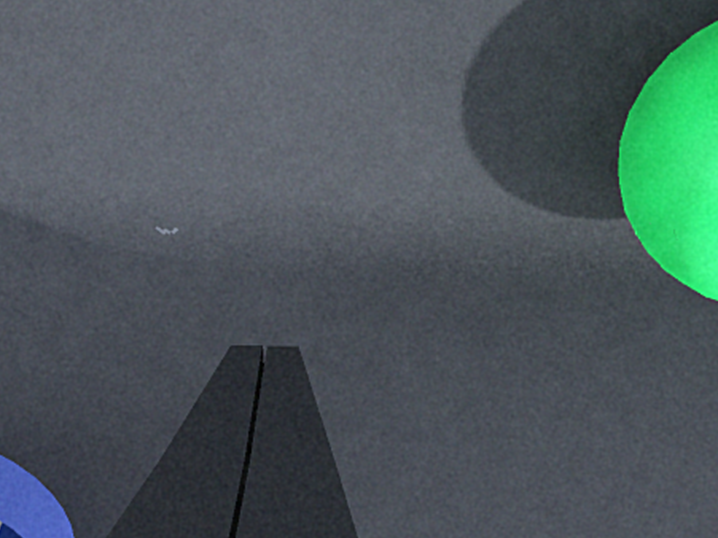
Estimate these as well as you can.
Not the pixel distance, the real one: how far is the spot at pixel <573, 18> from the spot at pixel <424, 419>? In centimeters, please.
8.5 centimeters

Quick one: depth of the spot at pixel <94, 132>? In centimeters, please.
13.4 centimeters

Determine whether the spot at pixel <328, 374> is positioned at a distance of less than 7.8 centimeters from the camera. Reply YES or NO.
NO

